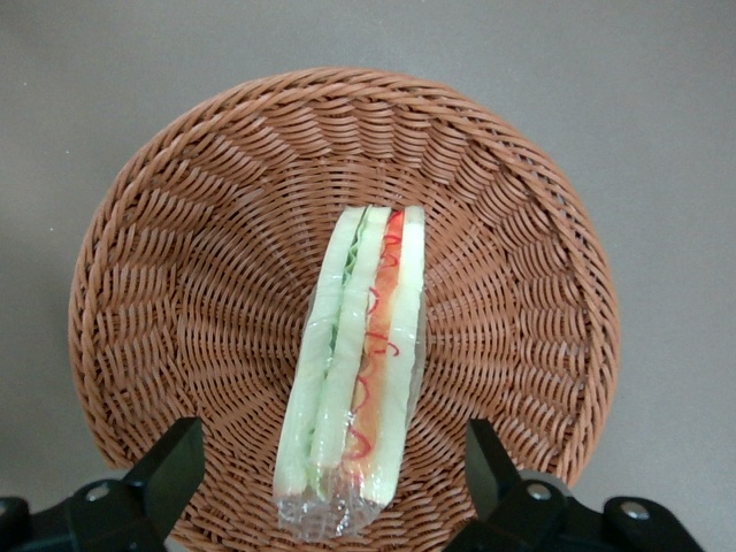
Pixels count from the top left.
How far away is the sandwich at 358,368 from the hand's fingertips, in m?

The gap is 0.026 m.

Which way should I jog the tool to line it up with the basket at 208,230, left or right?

Hmm, left.

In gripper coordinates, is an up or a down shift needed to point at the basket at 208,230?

It's up in the gripper's frame.

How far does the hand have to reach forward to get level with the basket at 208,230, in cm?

12.2 cm.

